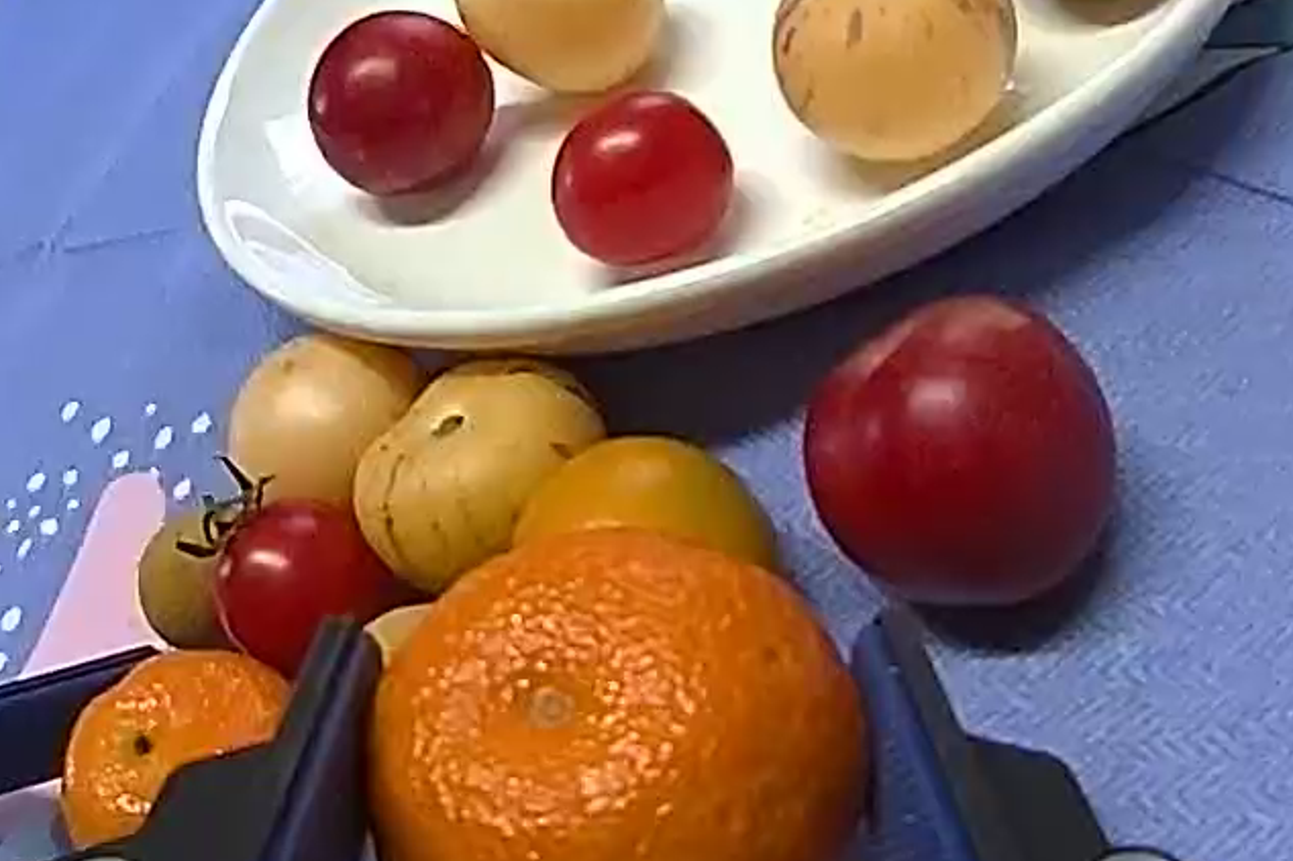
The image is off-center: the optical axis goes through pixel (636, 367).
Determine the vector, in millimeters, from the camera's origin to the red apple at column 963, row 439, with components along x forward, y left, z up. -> (144, -40, -12)
